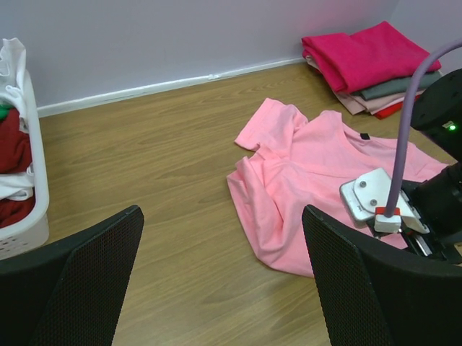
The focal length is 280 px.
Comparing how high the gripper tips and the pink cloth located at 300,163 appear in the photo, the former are lower.
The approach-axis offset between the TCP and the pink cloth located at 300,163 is 280 millimetres.
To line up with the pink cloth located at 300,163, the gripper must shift right.
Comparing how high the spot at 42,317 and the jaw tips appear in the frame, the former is lower.
